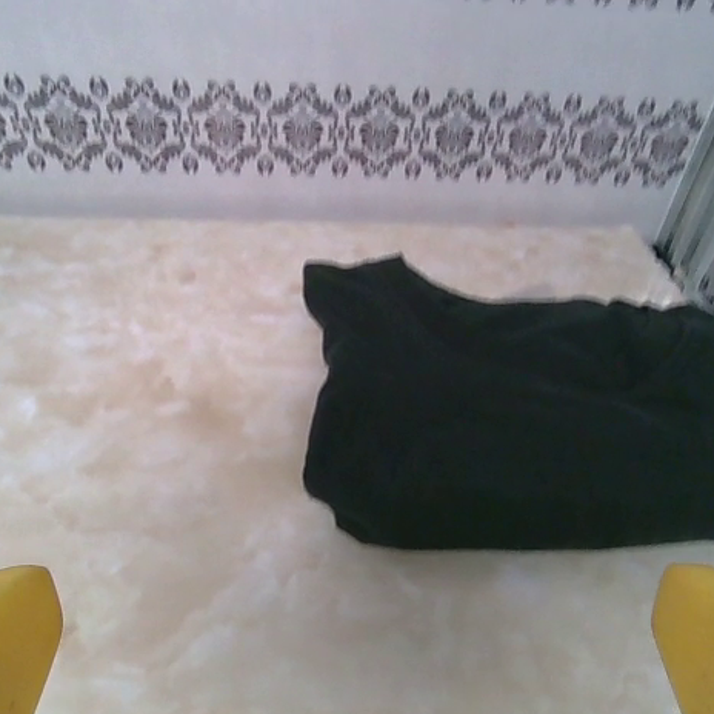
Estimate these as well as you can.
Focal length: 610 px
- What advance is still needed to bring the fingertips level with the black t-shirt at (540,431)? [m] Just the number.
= 0.166
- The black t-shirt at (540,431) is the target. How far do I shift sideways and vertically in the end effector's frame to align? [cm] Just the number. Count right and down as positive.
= (8.4, 7.3)
